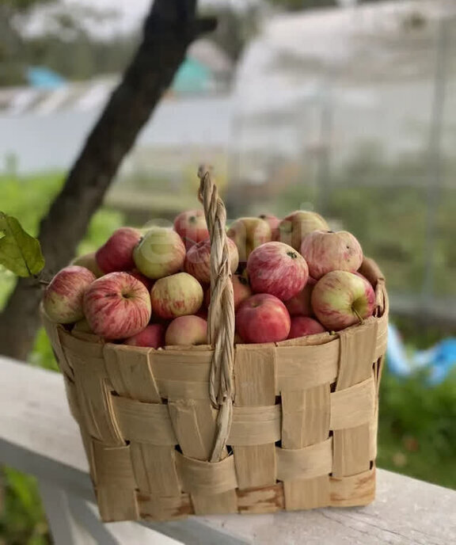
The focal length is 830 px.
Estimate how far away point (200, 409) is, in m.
0.770
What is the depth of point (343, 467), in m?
0.832
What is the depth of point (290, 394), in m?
0.776
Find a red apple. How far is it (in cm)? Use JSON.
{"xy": [117, 306], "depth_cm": 76.9}
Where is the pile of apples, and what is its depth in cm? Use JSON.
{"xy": [178, 281], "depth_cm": 81.5}
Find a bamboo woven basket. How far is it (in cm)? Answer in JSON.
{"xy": [228, 410], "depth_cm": 76.4}
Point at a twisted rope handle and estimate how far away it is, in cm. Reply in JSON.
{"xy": [219, 313], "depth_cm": 73.8}
